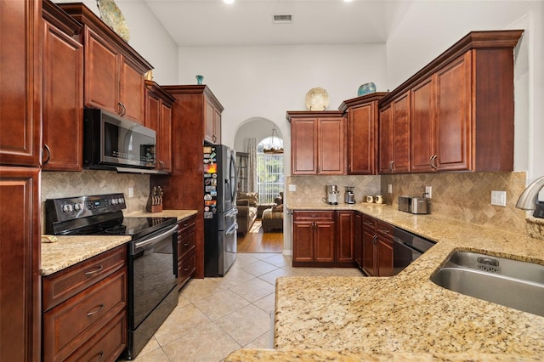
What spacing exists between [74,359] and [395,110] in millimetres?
3640

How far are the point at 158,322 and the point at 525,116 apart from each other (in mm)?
3362

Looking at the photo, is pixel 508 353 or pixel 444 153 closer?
pixel 508 353

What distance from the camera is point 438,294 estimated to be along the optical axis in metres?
0.81

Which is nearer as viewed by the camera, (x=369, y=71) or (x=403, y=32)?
(x=403, y=32)

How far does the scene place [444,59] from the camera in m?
2.03

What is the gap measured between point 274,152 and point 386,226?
519cm

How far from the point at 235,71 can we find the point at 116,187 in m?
2.75

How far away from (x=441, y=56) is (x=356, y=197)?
95.8 inches

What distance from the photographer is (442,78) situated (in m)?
2.10

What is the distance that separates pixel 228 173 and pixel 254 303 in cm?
171

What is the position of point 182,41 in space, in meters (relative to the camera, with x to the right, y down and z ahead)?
(-1.53, -2.38, 4.01)

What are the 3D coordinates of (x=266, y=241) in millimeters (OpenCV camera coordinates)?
(-116, 1280, 4957)

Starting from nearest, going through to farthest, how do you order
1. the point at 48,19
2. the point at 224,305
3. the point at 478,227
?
1. the point at 48,19
2. the point at 478,227
3. the point at 224,305

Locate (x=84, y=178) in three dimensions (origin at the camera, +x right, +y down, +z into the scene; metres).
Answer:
(-1.66, -0.03, 2.09)

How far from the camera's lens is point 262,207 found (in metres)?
7.53

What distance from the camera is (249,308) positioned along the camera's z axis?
2.46 meters

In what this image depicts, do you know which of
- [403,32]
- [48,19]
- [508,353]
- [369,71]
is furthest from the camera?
[369,71]

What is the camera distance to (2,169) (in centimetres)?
93

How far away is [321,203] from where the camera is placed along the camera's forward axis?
391 cm

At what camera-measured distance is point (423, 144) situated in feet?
7.80

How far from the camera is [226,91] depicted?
13.6 feet

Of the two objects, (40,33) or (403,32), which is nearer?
(40,33)
